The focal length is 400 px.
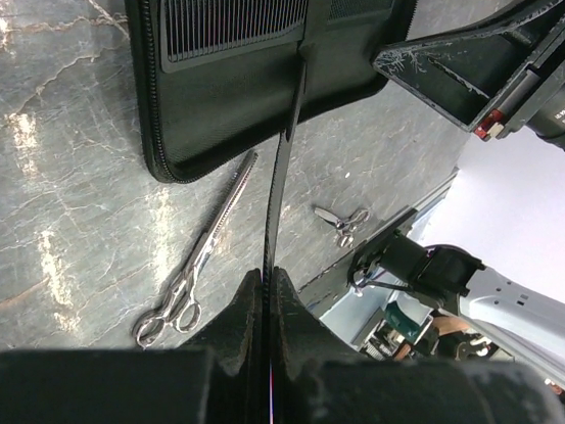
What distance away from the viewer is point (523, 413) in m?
0.031

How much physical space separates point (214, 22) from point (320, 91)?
0.108 metres

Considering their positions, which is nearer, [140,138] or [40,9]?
[40,9]

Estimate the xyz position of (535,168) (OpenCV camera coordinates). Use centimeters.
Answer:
(47.1, -8.2, 75.4)

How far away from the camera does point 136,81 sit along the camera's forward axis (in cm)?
16.5

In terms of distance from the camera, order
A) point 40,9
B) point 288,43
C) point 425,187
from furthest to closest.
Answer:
point 425,187 > point 288,43 > point 40,9

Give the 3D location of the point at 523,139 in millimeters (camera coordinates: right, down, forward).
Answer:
(444, -134, 748)

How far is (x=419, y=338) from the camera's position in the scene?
1.022 metres

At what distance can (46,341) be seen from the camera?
204mm

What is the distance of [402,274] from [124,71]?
21.17 inches

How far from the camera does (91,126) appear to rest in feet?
0.533

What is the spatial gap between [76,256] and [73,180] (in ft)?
0.143

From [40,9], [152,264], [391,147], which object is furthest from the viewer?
[391,147]

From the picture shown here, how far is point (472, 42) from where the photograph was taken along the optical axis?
0.256 meters

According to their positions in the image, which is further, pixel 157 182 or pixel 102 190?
pixel 157 182

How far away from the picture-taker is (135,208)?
0.204 metres

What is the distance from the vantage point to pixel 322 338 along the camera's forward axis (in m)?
0.081

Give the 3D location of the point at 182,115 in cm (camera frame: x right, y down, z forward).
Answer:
(-4.6, -4.4, 18.4)

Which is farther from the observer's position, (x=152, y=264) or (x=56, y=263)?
(x=152, y=264)

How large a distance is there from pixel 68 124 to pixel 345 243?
0.387 metres

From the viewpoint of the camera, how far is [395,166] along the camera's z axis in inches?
19.81

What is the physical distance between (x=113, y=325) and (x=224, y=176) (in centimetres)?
11.4

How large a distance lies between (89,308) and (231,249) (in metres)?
0.112
